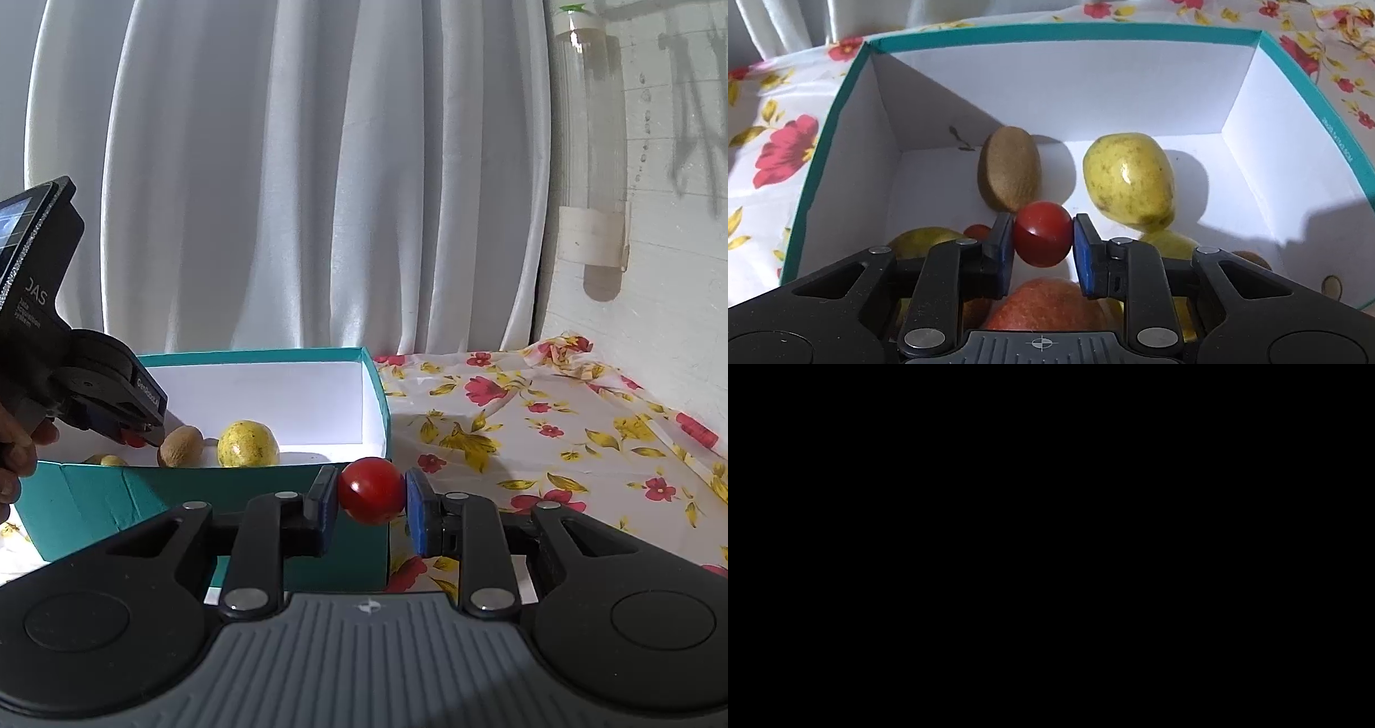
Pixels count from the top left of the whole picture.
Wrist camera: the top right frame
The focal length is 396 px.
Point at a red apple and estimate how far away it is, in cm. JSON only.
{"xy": [1046, 304], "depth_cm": 16.2}
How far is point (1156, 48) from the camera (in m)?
0.260
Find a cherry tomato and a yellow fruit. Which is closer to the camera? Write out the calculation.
Cherry tomato: at (1043, 241), depth ≈ 13.5 cm
Yellow fruit: at (1127, 180), depth ≈ 22.7 cm
Comparison: 13.5 < 22.7
Closer to the camera: cherry tomato
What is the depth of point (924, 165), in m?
0.298
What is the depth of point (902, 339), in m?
0.060
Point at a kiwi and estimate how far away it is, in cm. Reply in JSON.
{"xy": [1009, 167], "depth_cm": 25.6}
